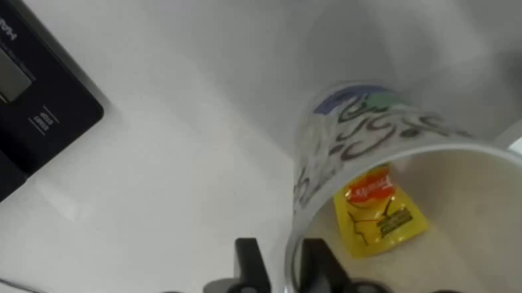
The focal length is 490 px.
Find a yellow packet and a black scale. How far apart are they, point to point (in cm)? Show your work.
Yellow packet: pixel (380, 216), depth ≈ 21.6 cm
Black scale: pixel (32, 100), depth ≈ 23.1 cm
Gap across the image ≈ 16.9 cm
Depth gap = 23.1 - 21.6 = 1.5 cm
Straight-line distance = √(gap across the image² + depth gap²) = √(16.9² + 1.5²) = 17.0 cm
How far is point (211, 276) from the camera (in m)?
0.299
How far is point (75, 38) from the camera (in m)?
0.234
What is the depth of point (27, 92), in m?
0.229
